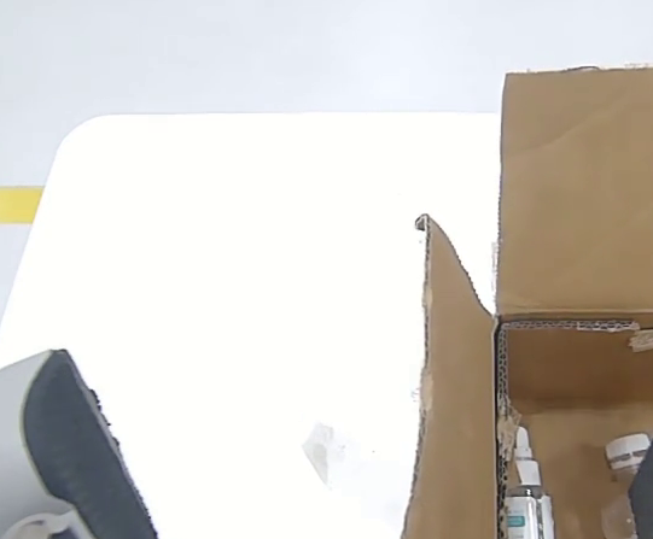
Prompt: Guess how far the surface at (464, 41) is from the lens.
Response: 1426 mm

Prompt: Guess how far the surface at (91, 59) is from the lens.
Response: 1632 mm

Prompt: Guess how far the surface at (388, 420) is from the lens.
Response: 457 mm

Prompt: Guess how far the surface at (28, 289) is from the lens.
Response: 584 mm

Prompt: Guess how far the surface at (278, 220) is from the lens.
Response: 563 mm

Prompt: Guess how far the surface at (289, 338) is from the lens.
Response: 507 mm

